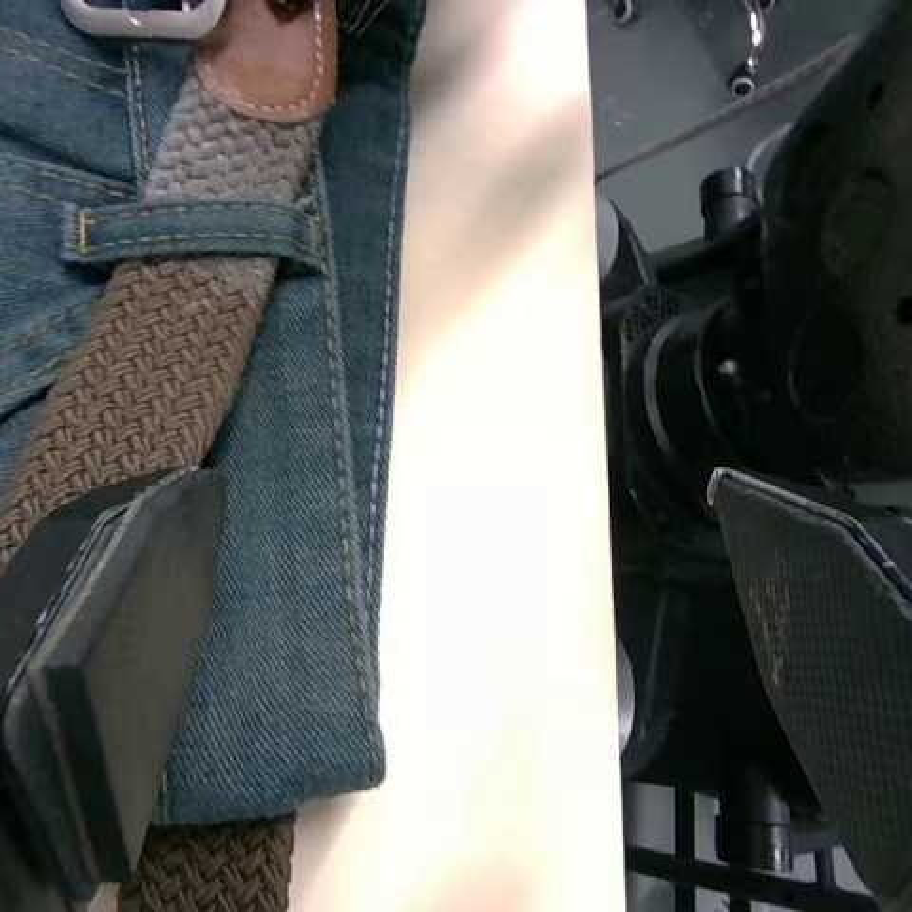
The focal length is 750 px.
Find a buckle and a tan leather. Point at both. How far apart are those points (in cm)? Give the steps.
Buckle: pixel (149, 27), depth ≈ 14.0 cm
Tan leather: pixel (266, 65), depth ≈ 14.4 cm
Gap across the image ≈ 2.2 cm
Depth gap = 14.4 - 14.0 = 0.4 cm
Total distance = sqrt(gap across the image^2 + depth gap^2) = sqrt(2.2^2 + 0.4^2) = 2.2 cm
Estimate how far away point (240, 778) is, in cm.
9.7
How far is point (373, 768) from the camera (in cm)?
10.3
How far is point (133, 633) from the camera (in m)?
0.068
